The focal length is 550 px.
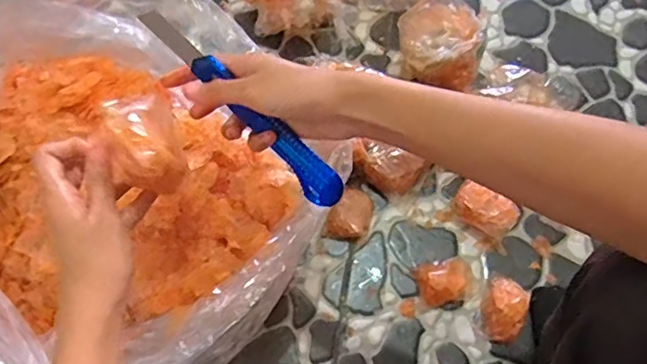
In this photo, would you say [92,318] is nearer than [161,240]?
Yes

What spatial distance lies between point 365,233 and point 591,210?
431mm

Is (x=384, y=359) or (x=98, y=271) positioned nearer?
(x=98, y=271)

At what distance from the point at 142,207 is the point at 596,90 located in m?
0.67

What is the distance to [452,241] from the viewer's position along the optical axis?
2.327 ft

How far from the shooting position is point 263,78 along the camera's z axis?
1.165ft

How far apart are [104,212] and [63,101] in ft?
0.90

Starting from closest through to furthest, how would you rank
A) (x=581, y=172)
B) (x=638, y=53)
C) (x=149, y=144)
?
(x=581, y=172) → (x=149, y=144) → (x=638, y=53)

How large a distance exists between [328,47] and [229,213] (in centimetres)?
42.3

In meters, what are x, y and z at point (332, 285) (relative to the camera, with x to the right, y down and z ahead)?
(0.012, 0.130, 0.692)

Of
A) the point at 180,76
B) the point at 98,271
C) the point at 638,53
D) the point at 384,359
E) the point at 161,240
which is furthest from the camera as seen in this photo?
the point at 638,53

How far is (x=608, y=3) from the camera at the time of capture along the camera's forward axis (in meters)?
0.84

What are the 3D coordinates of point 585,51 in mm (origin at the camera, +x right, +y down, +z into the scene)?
(382, -190, 801)

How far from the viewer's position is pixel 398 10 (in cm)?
82.4

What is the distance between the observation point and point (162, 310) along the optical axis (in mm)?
457

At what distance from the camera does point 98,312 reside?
0.992 ft

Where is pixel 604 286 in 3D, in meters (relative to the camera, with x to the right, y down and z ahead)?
(0.167, 0.062, 0.328)

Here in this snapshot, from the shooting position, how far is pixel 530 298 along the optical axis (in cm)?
66.9

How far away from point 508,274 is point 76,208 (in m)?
0.54

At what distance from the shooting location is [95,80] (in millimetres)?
564

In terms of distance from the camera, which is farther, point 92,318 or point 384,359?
point 384,359

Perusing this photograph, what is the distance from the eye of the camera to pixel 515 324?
2.141ft

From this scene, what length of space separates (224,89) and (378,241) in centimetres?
40.2
